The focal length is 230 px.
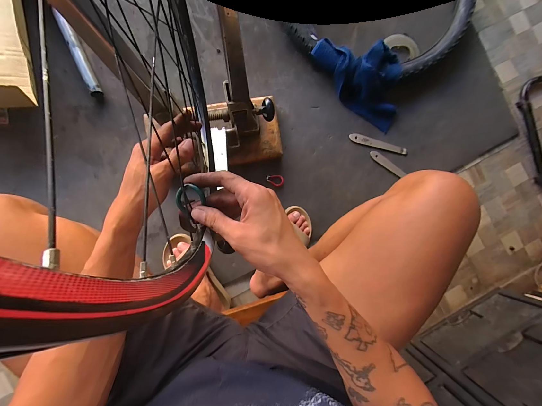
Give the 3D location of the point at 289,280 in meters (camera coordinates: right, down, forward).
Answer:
(0.019, 0.080, 0.237)

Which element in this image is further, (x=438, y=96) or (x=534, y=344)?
(x=438, y=96)

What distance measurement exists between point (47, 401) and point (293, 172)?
2.149 feet

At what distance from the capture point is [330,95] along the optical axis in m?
0.746

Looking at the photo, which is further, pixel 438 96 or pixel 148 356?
pixel 438 96

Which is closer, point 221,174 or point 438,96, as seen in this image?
point 221,174

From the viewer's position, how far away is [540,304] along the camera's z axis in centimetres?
66.2

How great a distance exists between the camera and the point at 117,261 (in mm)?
294

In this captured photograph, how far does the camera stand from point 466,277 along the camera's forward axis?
2.578 feet

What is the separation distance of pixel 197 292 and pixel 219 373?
276 mm

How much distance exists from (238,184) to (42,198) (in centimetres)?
77.2

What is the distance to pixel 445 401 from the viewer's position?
555 mm

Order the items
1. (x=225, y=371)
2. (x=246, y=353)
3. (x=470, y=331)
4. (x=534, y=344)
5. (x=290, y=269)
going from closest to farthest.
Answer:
(x=290, y=269), (x=225, y=371), (x=246, y=353), (x=534, y=344), (x=470, y=331)

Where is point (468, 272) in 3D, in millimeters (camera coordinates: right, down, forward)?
(668, 234, 783)

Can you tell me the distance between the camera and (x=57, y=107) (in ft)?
2.149

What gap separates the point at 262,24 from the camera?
28.88 inches

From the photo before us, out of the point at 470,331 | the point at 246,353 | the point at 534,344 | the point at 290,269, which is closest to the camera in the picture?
the point at 290,269

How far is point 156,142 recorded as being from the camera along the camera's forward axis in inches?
12.85

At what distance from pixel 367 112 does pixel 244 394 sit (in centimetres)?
78.3

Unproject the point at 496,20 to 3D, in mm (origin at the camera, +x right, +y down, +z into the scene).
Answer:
(774, -627, 794)

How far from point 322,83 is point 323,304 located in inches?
28.33

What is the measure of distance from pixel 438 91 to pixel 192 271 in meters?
0.919

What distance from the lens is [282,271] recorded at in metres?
0.236
